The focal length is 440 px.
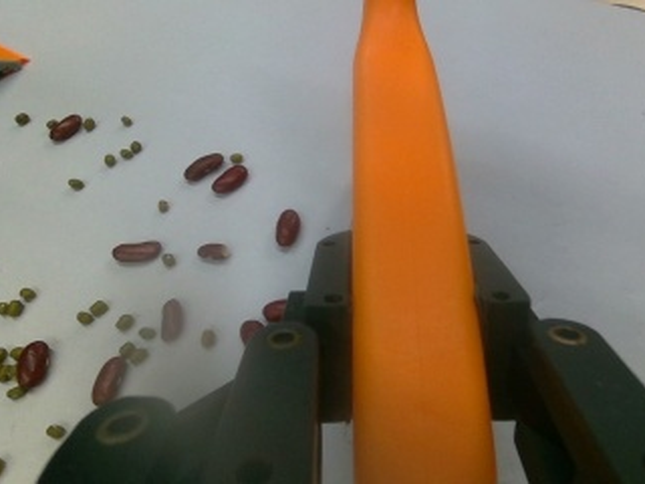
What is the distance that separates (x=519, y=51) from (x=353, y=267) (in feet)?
0.631

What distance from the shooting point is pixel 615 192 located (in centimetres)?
16.4

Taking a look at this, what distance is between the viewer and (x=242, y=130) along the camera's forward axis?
0.671ft

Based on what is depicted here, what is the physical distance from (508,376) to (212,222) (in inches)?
5.17

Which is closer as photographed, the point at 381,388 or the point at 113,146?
the point at 381,388

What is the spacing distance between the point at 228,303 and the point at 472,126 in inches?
5.07

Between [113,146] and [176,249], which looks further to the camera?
[113,146]

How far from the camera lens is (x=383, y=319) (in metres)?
0.075

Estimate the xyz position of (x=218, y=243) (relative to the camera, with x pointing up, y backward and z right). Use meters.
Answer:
(0.000, -0.171, -0.039)

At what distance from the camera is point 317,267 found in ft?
0.297

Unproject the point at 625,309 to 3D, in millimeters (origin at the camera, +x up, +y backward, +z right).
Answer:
(-23, -139, 102)

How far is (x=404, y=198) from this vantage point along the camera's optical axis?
0.282ft

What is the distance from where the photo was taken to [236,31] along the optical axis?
9.81 inches

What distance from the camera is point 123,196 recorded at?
190mm

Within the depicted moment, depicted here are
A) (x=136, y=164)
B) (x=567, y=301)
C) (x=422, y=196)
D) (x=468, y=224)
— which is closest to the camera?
(x=422, y=196)

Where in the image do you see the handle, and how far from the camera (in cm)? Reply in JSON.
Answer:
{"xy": [412, 202], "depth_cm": 8.5}

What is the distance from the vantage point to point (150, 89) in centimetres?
22.8

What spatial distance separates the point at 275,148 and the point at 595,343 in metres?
0.157
